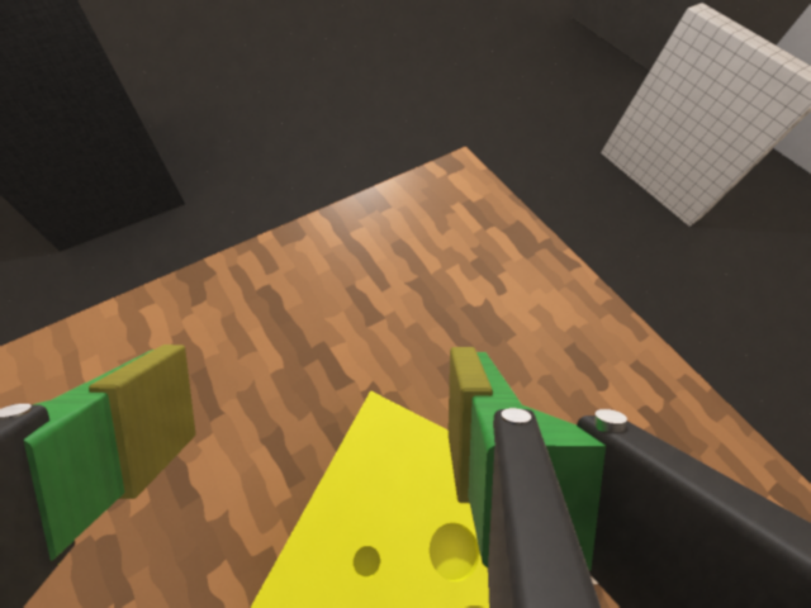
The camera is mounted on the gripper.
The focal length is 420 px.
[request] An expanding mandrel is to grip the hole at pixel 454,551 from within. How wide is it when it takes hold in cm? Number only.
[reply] 2.1
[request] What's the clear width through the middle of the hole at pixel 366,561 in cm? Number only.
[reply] 1.1
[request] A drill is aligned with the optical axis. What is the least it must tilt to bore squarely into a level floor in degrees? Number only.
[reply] 30
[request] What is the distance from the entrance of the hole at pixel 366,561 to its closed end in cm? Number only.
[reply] 0.6
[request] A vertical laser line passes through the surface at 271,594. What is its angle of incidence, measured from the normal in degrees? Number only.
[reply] 0
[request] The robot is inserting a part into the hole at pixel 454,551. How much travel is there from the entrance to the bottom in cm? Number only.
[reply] 0.7
